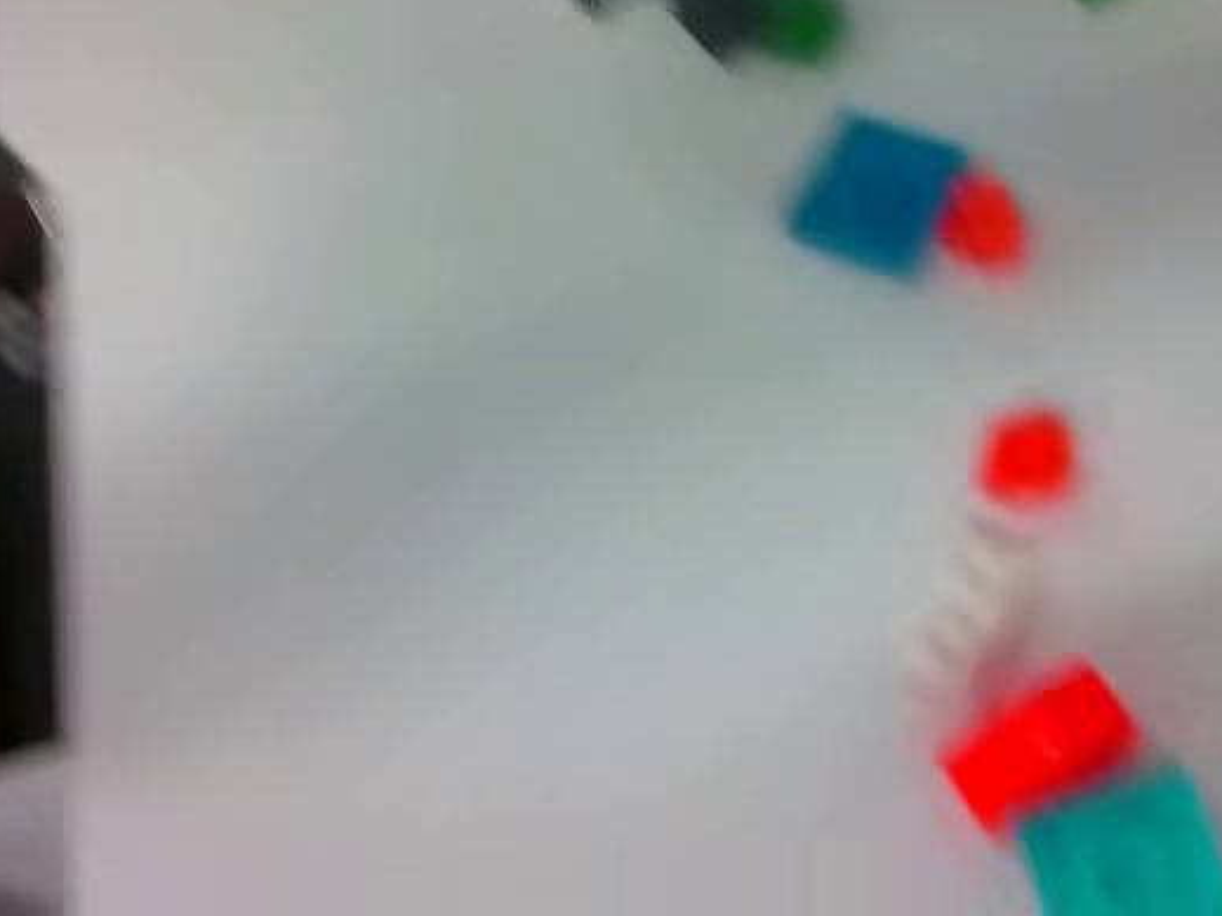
**Question:** Estimate how far from the lens the blue block seen at 867,210 is.
a: 6 inches b: 12 inches
**Answer:** b

**Question:** In this image, is the blue block seen at 867,210 narrower than 2 inches?
a: No b: Yes
**Answer:** b

**Question:** What's the camera's distance to the larger red block seen at 1067,733?
a: 15 inches b: 10 inches
**Answer:** b

